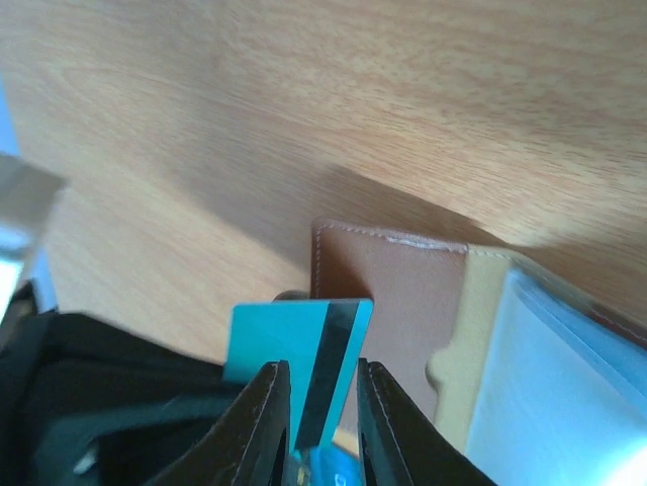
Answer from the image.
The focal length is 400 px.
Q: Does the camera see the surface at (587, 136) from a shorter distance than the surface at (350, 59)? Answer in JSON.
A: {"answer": true}
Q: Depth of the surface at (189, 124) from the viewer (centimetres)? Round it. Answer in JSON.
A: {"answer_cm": 21}
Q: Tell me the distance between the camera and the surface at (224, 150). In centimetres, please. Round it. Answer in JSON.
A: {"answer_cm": 20}
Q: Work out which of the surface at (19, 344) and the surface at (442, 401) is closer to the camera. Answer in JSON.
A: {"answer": "surface at (19, 344)"}
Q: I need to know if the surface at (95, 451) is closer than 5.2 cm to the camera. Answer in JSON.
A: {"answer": false}
